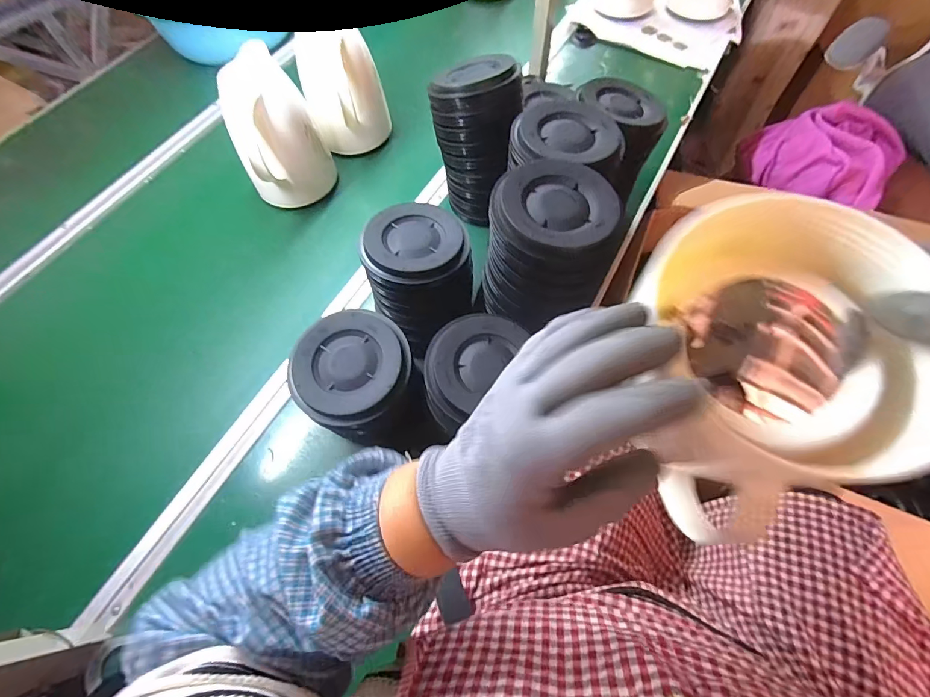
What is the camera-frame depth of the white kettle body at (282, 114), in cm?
64.2
